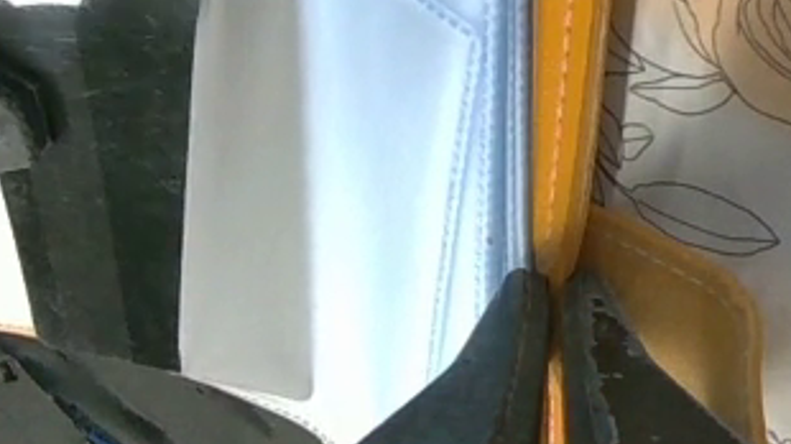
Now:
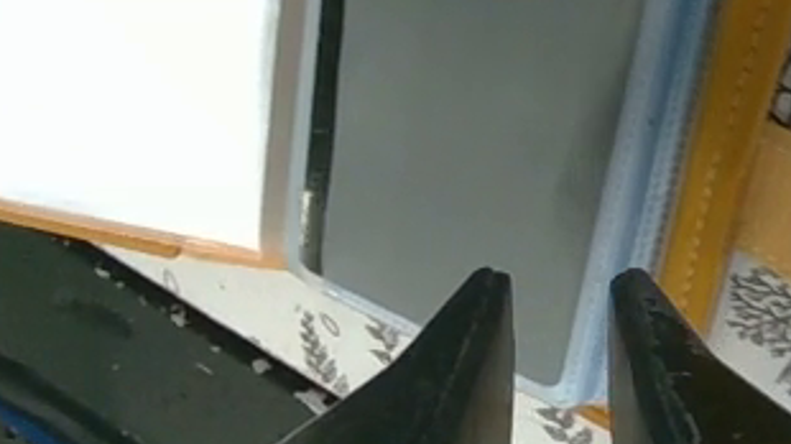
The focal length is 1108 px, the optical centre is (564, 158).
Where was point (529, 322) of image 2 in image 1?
out of view
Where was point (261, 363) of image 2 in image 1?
out of view
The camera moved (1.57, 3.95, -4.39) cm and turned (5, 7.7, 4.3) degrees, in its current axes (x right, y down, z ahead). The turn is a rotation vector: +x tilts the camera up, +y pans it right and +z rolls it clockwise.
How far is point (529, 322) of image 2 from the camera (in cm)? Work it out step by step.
Match in image 1: out of view, so can't triangulate
Depth by eye ~ 17.9 cm
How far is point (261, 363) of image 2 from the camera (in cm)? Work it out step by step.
Match in image 1: out of view, so can't triangulate
Depth by eye ~ 23.0 cm
